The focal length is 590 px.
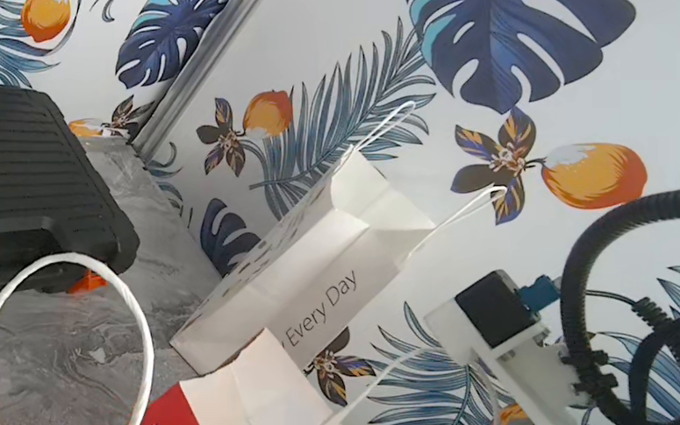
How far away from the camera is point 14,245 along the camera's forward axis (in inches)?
21.44

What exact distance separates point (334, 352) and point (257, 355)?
1.750ft

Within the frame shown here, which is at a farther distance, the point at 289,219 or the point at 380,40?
the point at 380,40

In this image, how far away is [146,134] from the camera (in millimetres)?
998

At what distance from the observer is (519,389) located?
1.200 ft

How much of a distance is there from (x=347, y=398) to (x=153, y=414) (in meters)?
0.621

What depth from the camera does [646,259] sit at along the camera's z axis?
75.7cm

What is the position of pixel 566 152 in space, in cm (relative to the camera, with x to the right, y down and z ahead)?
(23.0, -6.3, 78.2)

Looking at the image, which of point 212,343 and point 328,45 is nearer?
point 212,343

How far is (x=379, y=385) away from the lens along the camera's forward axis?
2.897 ft

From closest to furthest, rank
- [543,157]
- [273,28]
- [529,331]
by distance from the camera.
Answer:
[529,331] → [543,157] → [273,28]

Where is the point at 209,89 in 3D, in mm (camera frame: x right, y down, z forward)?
(-218, -194, 979)

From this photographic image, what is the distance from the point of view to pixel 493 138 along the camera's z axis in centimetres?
81.0

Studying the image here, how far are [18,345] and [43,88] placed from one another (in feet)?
1.257

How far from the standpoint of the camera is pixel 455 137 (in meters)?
0.827

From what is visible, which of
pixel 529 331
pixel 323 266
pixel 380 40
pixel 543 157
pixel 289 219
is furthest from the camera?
pixel 380 40

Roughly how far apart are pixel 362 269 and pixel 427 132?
24.0 cm

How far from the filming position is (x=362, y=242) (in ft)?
2.211

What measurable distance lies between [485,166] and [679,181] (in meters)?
0.174

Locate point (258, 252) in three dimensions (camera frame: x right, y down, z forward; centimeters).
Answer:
(-10.5, 4.7, 75.4)

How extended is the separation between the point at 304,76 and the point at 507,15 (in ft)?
0.854

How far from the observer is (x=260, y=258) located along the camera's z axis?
0.722 metres

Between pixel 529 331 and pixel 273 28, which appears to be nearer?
pixel 529 331
